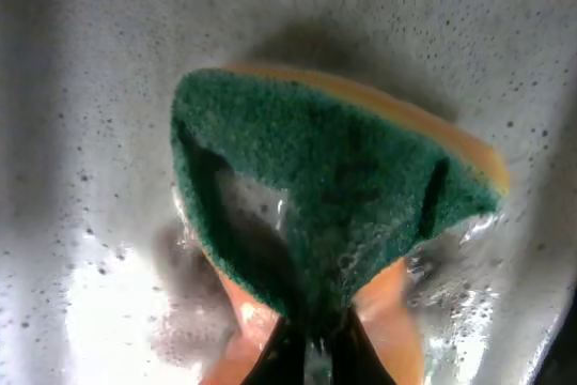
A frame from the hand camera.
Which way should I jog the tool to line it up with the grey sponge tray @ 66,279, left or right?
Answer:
Left.
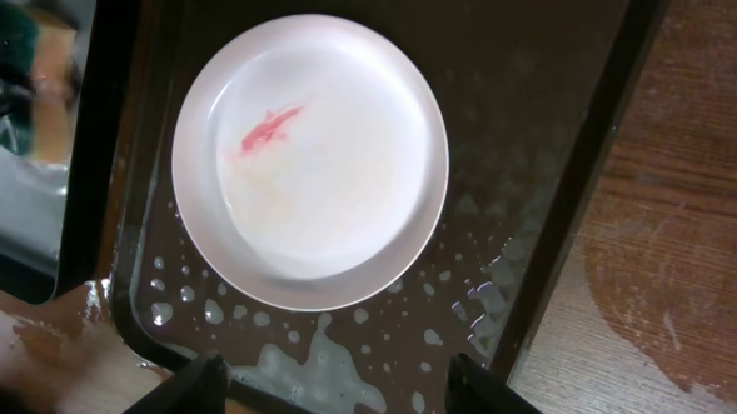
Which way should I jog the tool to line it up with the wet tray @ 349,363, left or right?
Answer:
Right.
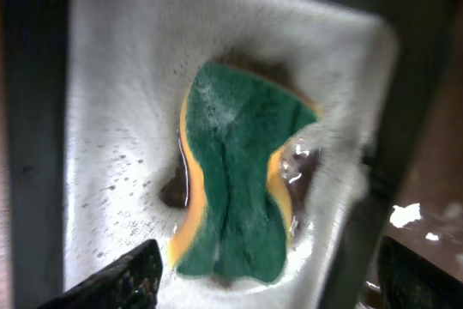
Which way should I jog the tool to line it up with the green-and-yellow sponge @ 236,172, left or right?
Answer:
Left.
